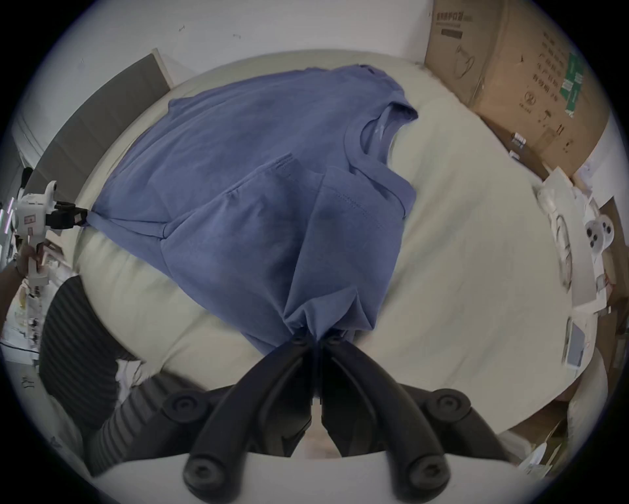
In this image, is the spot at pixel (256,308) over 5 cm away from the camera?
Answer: yes
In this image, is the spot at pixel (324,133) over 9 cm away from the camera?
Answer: yes
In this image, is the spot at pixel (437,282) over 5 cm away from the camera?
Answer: yes
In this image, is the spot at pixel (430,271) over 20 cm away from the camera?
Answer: no
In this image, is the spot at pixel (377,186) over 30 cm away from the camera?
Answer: no
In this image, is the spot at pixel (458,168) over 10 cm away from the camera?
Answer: yes
